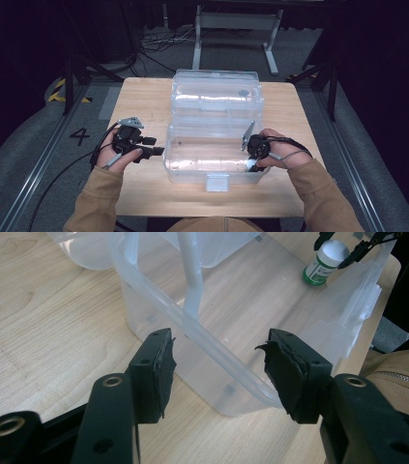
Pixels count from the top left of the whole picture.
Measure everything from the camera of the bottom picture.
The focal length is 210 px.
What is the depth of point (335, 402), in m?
0.07
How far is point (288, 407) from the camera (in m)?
0.09
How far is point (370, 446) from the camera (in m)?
0.05
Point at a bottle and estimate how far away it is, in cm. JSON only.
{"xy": [324, 261], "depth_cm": 29.9}
